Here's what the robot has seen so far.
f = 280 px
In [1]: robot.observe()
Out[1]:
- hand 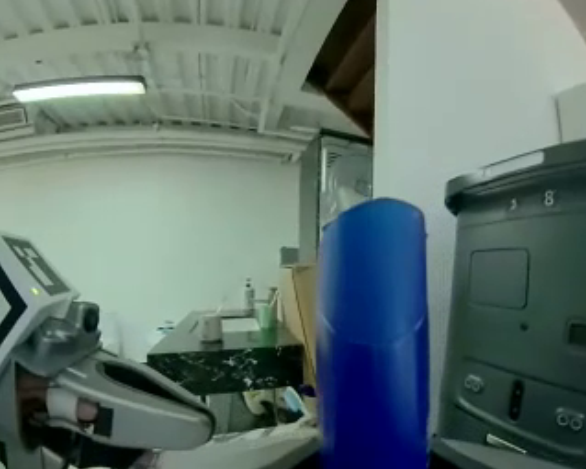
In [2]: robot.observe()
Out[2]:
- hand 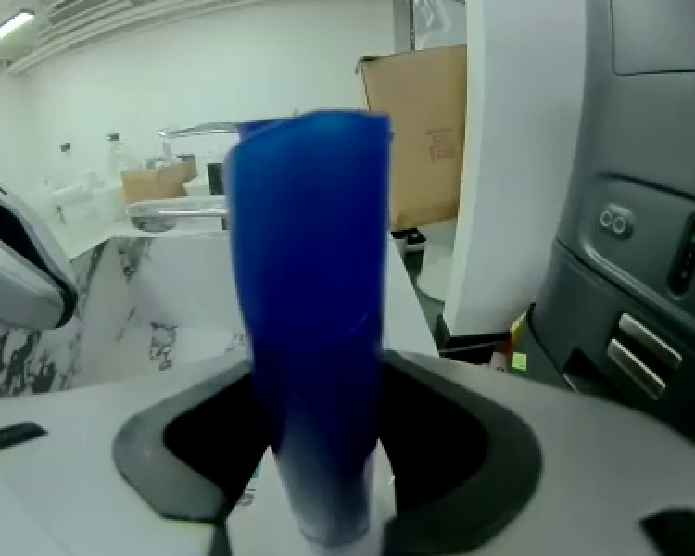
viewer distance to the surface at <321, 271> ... 7 cm.
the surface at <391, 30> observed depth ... 230 cm.
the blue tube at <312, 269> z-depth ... 7 cm.
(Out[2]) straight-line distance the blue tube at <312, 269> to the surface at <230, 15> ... 381 cm.
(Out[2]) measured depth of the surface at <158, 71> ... 241 cm.
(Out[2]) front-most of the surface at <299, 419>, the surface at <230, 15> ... The surface at <299, 419>.
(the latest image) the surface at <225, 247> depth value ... 36 cm.
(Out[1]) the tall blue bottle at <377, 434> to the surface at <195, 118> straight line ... 369 cm.
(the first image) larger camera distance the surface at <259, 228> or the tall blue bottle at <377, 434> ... The surface at <259, 228>.
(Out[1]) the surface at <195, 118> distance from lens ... 328 cm.
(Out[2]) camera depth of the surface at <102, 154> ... 291 cm.
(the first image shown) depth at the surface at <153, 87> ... 244 cm.
